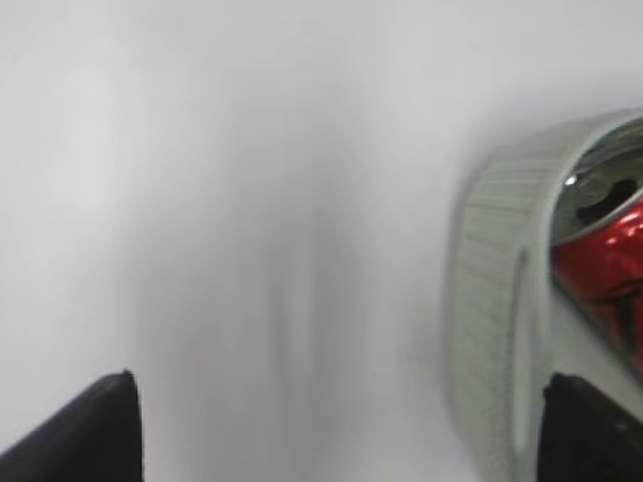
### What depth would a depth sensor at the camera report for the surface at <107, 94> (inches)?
10.3 inches

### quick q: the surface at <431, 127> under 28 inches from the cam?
yes

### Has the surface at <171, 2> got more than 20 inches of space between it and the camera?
no

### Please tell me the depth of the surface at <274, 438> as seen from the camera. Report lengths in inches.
11.7 inches

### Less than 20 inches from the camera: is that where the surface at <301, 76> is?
yes

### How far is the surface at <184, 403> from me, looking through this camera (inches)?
11.2 inches

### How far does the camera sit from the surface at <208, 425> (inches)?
11.4 inches

